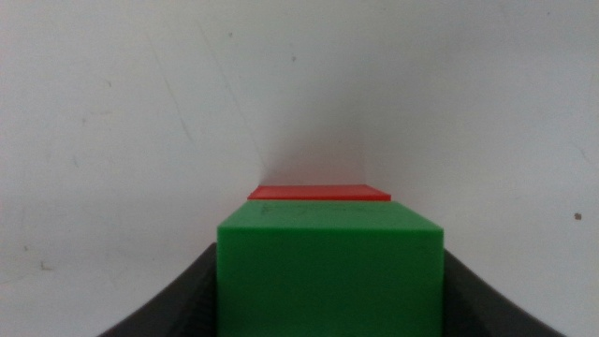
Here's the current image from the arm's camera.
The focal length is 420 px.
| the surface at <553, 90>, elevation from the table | 0 mm |
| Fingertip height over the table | 69 mm |
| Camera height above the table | 187 mm |
